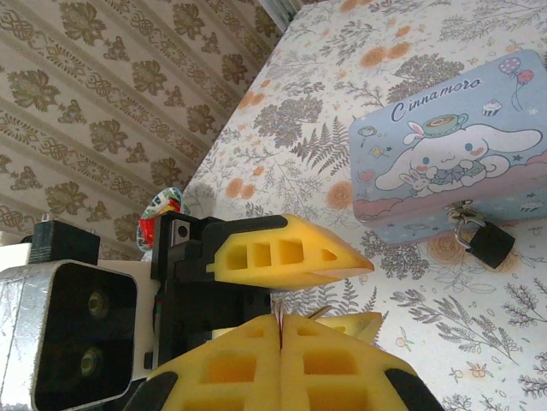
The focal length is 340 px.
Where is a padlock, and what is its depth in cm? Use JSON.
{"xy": [491, 244], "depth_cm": 28.3}
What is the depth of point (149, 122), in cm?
68.3
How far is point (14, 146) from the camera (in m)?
0.557
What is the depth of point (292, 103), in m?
0.590
